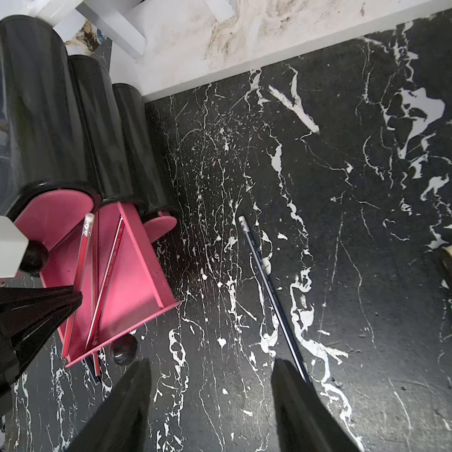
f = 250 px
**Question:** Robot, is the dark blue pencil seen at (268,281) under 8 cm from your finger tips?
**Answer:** no

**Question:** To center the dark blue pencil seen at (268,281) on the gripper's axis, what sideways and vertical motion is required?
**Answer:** 5.8 cm right, 7.9 cm down

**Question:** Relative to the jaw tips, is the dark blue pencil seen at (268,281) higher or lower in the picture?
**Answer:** higher

